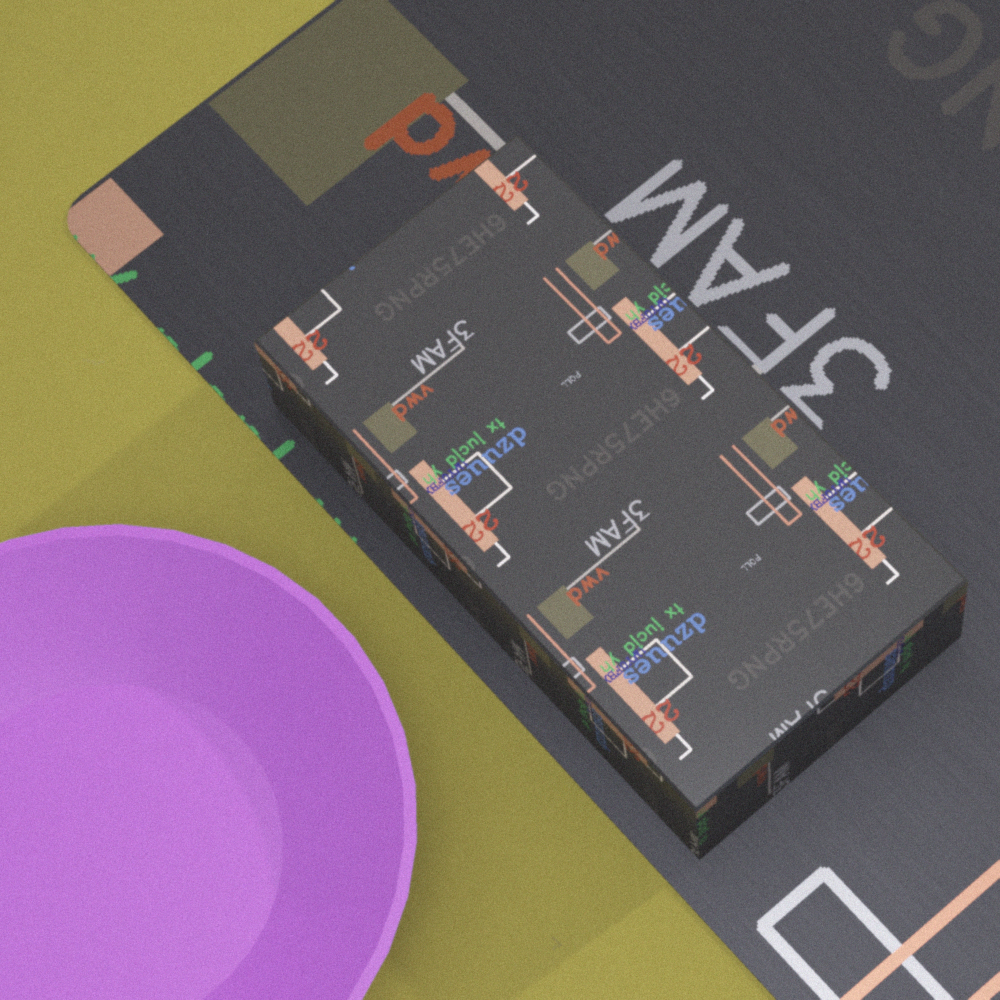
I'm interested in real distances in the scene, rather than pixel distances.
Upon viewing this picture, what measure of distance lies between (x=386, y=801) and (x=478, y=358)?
0.113m

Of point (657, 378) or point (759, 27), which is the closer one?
point (657, 378)

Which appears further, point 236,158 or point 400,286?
point 236,158

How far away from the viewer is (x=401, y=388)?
844 millimetres

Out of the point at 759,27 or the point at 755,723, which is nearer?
the point at 755,723

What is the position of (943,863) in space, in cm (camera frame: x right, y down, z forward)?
(10.8, 8.8, 82.4)

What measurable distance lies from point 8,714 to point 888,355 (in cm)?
24.4

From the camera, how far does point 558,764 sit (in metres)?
0.843

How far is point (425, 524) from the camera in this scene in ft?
2.720

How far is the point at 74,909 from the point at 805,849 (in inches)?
7.08

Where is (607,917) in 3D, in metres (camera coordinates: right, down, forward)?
(0.026, 0.102, 0.826)

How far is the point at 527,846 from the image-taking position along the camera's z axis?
83.5cm

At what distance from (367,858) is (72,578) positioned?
107 mm

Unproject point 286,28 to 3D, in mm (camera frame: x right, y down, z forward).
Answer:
(-59, -130, 934)

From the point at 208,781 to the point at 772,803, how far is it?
140mm

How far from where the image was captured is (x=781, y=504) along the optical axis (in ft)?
2.701

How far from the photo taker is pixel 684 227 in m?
0.899

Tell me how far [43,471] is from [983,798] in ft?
0.843

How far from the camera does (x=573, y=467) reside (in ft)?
2.728

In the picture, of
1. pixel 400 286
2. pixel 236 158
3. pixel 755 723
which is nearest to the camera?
pixel 755 723

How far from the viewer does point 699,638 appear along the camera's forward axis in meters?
0.811

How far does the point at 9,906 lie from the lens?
835 millimetres

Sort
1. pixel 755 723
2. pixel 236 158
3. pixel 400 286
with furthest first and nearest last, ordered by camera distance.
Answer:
pixel 236 158 → pixel 400 286 → pixel 755 723
